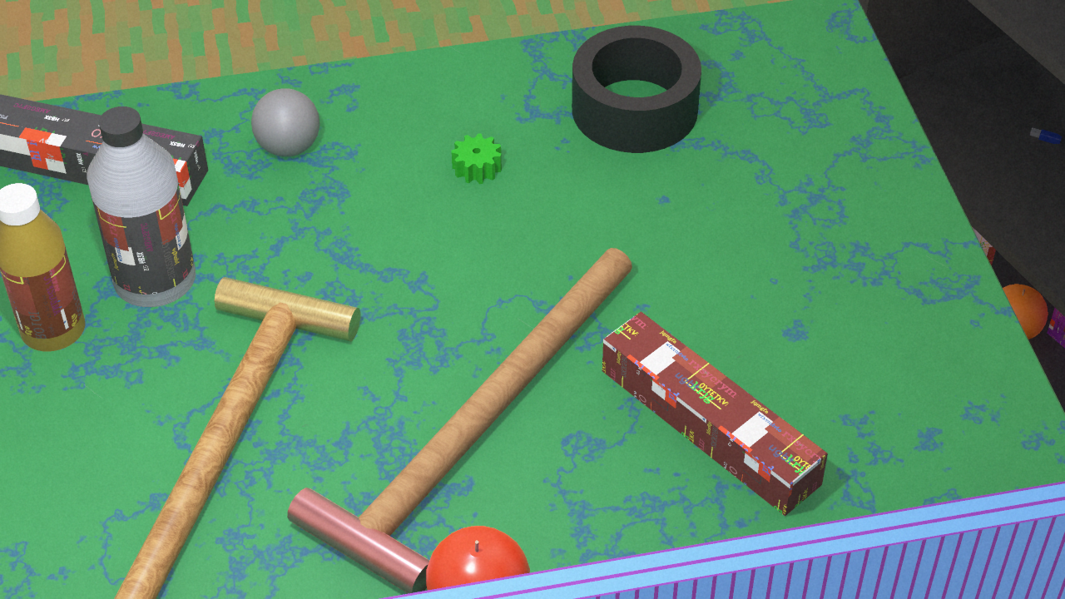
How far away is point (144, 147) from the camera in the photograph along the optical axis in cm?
138.4

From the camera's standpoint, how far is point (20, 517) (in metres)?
1.340

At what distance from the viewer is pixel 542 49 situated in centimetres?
167.8

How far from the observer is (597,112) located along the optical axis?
5.153ft

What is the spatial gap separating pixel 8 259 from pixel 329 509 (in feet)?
0.992

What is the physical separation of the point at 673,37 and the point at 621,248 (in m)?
0.214

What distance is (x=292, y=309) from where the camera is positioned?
1.440m

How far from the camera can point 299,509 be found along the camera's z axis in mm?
1315

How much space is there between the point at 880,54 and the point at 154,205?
0.666 m

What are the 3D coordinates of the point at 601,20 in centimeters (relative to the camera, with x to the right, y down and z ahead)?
(10.8, -44.0, 297.2)

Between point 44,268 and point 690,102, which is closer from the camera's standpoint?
point 44,268

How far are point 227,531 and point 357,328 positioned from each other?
0.203m

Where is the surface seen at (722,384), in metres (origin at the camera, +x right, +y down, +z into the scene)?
(0.138, 0.062, 1.370)

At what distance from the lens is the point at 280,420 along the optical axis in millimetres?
1398

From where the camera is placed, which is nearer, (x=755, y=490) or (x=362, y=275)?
(x=755, y=490)

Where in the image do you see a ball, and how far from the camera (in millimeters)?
(285, 122), 1545 millimeters

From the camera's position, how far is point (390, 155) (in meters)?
1.587

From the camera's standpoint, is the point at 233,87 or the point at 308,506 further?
the point at 233,87
